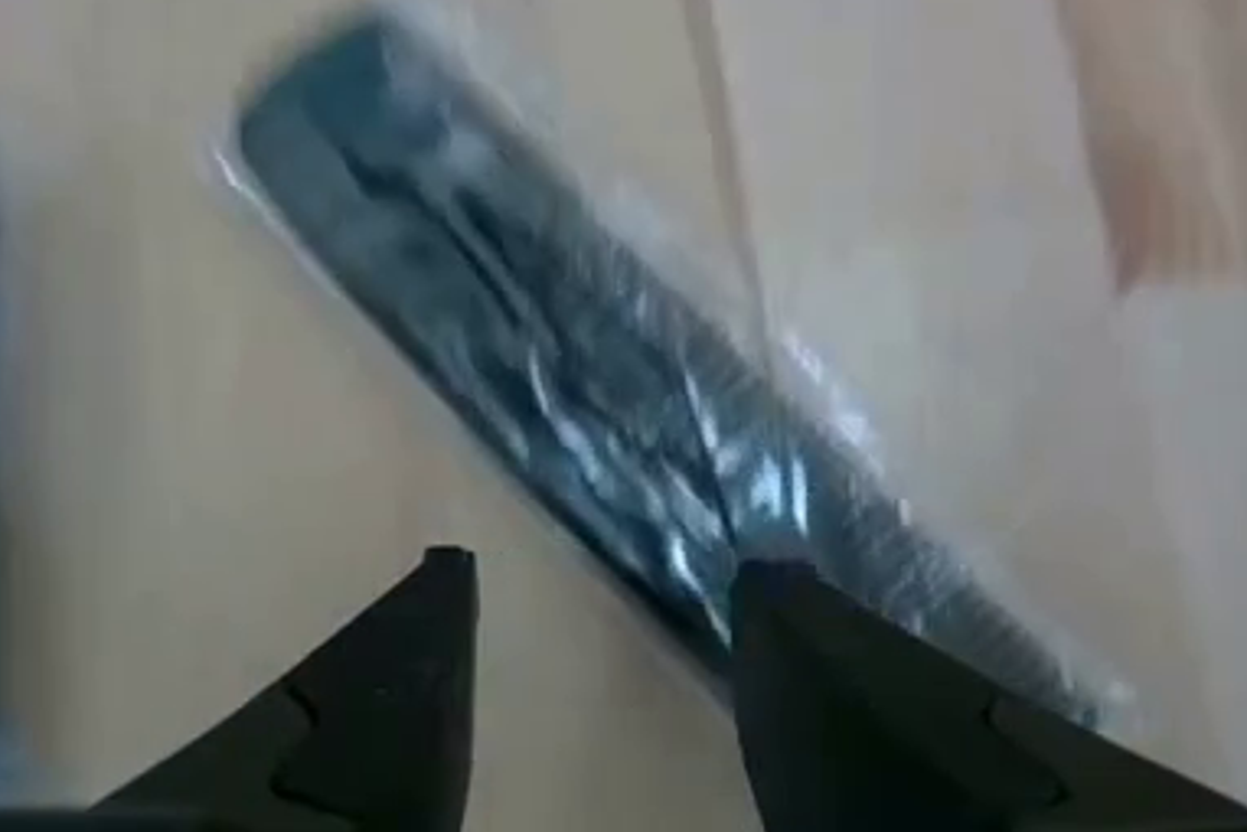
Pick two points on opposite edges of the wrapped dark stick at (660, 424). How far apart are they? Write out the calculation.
Actual span ≈ 3.0 cm
Edges: (563, 522), (736, 349)
Apparent span = sqrt((736 - 563)^2 + (522 - 349)^2) = 245 px
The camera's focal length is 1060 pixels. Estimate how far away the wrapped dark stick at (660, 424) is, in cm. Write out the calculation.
Distance = focal length * actual span / apparent span = 1060 * 3.0 / 245 = 13.0 cm
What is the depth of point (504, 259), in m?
0.128
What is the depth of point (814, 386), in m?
0.127
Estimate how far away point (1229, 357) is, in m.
0.127
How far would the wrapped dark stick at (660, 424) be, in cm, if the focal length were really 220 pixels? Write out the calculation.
Distance = focal length * actual span / apparent span = 220 * 3.0 / 245 = 2.7 cm
